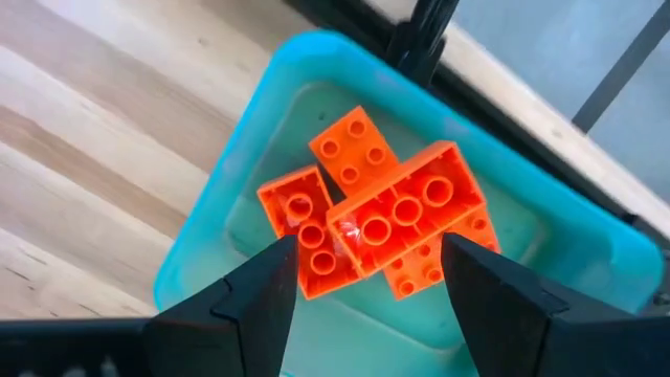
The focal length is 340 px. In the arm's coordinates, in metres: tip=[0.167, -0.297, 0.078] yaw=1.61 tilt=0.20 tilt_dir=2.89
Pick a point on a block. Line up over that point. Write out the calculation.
Block: pixel (401, 211)
Going straight down, the gripper lands at: (359, 213)
Offset right in the image ≈ 0.019 m
Offset up in the image ≈ 0.000 m
Image right, in the arm's axes = (cos(yaw), sin(yaw)) = (cos(1.61), sin(1.61)) = (-0.039, 0.999)
Image up, in the arm's axes = (-sin(yaw), cos(yaw)) = (-0.999, -0.039)
Move = offset right * image right + offset up * image up = 0.019 * (-0.039, 0.999) + 0.000 * (-0.999, -0.039) = (-0.001, 0.019) m
Goal = tip + move = (0.167, -0.297) + (-0.001, 0.019) = (0.166, -0.278) m
Length of the move = sqrt((-0.001)^2 + 0.019^2) = 0.019 m
Lined up before the move (within 0.02 m)? 0.019 < 0.02, so yes
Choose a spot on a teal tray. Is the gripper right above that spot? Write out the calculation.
Teal tray: pixel (363, 334)
Going straight down, the gripper lands at: (359, 213)
Offset right in the image ≈ 0.008 m
Offset up in the image ≈ -0.091 m
Image right, in the arm's axes = (cos(yaw), sin(yaw)) = (cos(1.61), sin(1.61)) = (-0.039, 0.999)
Image up, in the arm's axes = (-sin(yaw), cos(yaw)) = (-0.999, -0.039)
Move = offset right * image right + offset up * image up = 0.008 * (-0.039, 0.999) + (-0.091) * (-0.999, -0.039) = (0.091, 0.012) m
Goal = tip + move = (0.167, -0.297) + (0.091, 0.012) = (0.258, -0.285) m
Length of the move = sqrt(0.091^2 + 0.012^2) = 0.092 m
Lined up (within 0.02 m)? 0.092 >= 0.02, so no
